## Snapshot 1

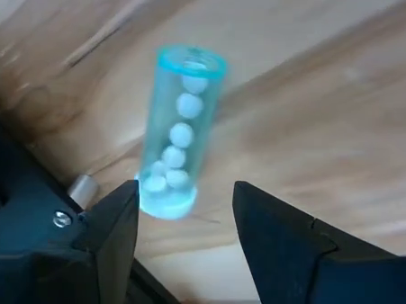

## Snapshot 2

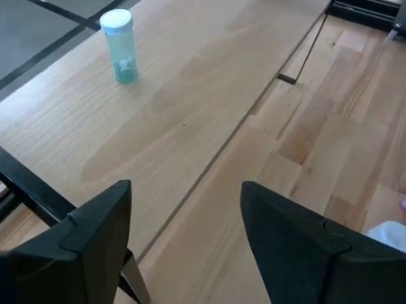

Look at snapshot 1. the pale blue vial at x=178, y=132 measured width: 3 centimeters
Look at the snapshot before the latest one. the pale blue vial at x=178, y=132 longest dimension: 7 centimeters
